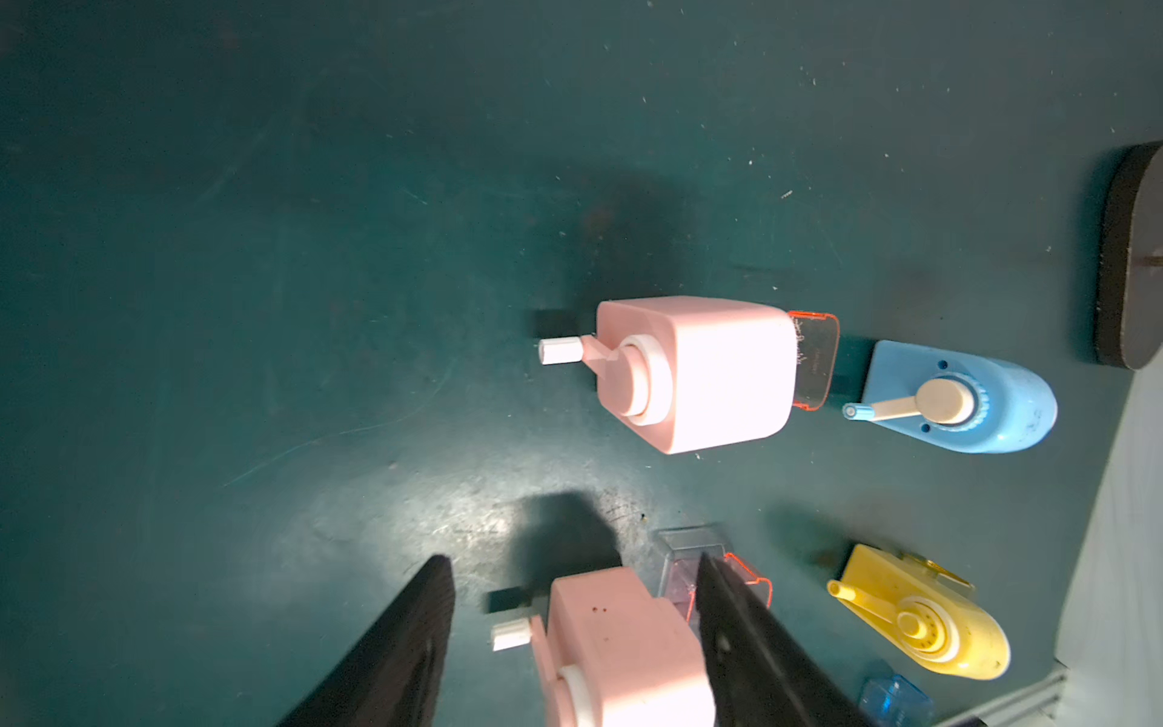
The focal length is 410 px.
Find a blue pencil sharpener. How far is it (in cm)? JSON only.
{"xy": [967, 402], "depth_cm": 23.9}
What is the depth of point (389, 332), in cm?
18.3
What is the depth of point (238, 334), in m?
0.164
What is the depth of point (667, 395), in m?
0.159
